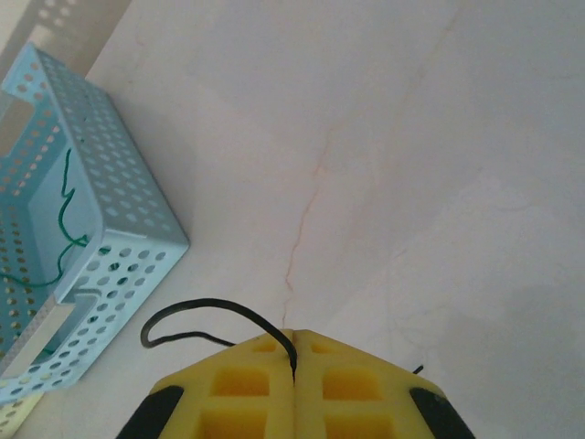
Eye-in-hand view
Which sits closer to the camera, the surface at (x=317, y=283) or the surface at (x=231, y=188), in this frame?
It looks like the surface at (x=317, y=283) is nearer.
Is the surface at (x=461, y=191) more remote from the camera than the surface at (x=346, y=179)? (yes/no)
no
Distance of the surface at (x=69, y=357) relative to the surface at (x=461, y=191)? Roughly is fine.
Close to 321 millimetres.
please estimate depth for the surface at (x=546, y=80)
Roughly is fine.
It's roughly 180 millimetres from the lens.
